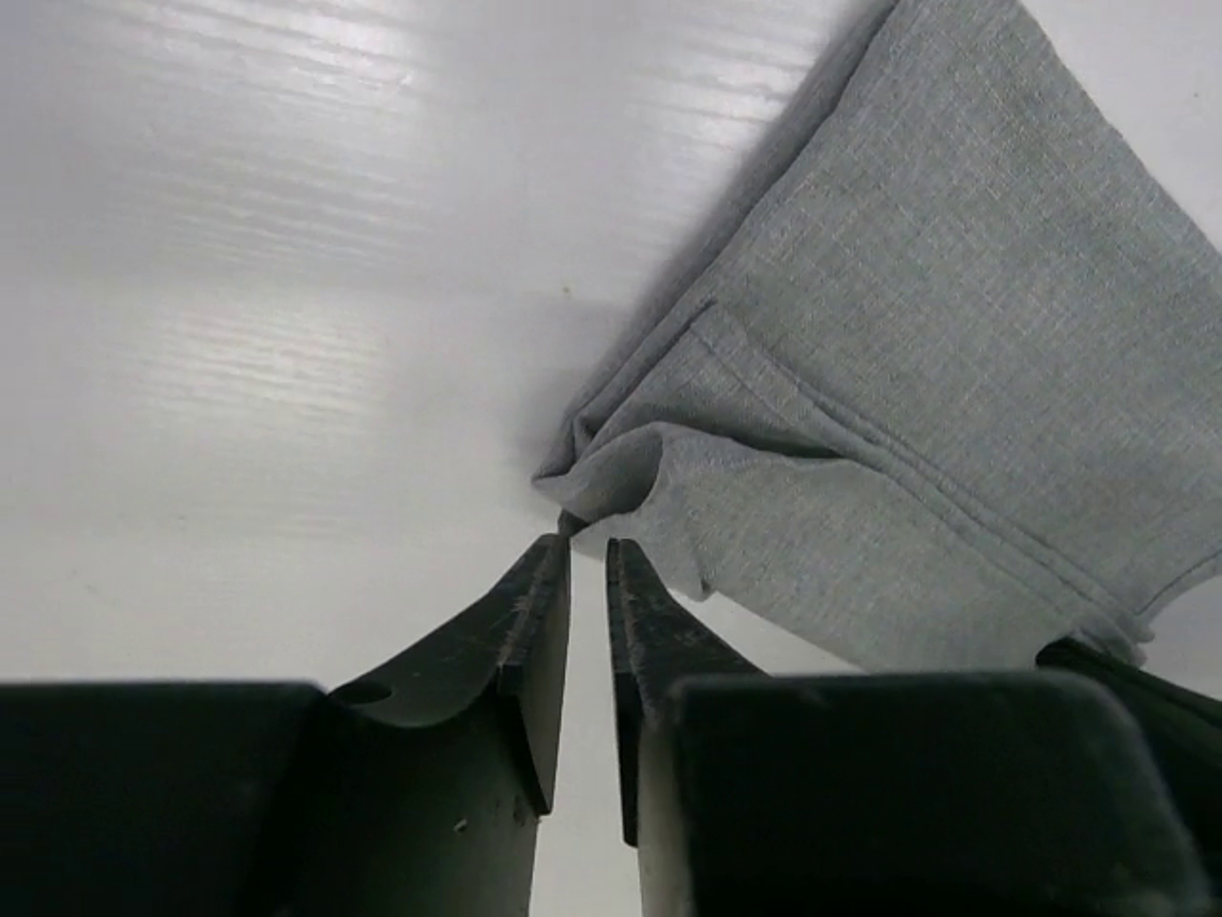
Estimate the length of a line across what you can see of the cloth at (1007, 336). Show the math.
Physical size ≈ 18.1 cm
Endpoints: (791, 629), (1138, 160)
Size in the image = sqrt((1138 - 791)^2 + (629 - 160)^2) = 583 px
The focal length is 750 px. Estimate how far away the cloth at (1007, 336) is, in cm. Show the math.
Distance = focal length * physical size / size in the image = 750 * 18.1 / 583 = 23.3 cm
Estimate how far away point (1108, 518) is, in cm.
27.3
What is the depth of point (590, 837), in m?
0.311
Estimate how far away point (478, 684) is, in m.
0.078
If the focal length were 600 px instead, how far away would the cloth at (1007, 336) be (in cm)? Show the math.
Distance = focal length * physical size / size in the image = 600 * 18.1 / 583 = 18.6 cm
